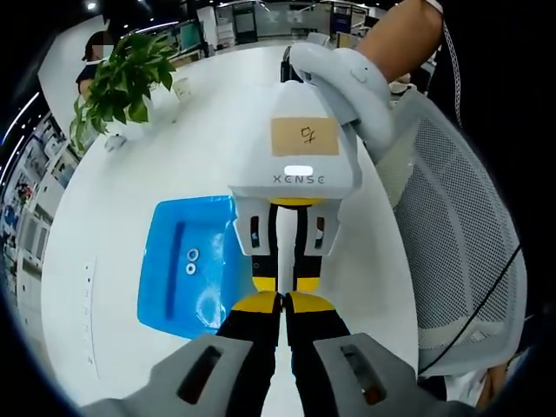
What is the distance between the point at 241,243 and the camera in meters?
0.148

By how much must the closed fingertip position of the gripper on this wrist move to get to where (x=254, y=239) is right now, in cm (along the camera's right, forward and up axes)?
(-2.5, 3.3, 3.3)

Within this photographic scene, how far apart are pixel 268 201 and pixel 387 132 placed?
9.6 centimetres

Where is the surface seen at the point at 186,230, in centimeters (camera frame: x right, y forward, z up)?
(-14.5, 25.1, -3.3)

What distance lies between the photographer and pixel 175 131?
16.01 inches

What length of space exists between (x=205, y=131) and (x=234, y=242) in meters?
0.313

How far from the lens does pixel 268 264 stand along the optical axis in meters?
0.151

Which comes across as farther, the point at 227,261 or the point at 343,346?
the point at 227,261

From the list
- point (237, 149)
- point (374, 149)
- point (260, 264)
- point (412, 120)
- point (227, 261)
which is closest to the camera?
point (237, 149)

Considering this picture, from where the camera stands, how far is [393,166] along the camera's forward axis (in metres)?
0.304

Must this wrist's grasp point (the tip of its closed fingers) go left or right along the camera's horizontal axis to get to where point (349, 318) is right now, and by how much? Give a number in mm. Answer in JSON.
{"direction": "right", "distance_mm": 78}

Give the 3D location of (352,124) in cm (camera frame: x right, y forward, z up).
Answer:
(3.6, 8.3, 4.3)

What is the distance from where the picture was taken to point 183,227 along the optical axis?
25.3 cm

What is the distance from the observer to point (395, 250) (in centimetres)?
22.0

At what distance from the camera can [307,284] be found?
154 mm

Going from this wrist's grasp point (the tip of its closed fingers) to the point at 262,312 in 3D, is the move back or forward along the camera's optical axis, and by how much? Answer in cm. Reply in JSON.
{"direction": "back", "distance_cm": 3.5}

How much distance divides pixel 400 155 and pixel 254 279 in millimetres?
324

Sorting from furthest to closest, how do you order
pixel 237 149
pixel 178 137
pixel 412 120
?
pixel 178 137 → pixel 412 120 → pixel 237 149

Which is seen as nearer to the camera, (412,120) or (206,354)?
(206,354)

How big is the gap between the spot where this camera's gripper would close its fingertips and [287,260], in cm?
11.1

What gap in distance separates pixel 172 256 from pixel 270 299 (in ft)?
0.647

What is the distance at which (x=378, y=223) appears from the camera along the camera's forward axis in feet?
0.801

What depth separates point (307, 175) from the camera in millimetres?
67

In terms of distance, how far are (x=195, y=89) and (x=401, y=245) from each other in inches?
32.48

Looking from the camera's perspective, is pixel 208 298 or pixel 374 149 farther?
pixel 374 149

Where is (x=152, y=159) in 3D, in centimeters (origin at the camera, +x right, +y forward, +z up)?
(-31.4, 35.5, 12.0)

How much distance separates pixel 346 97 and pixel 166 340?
0.313 m
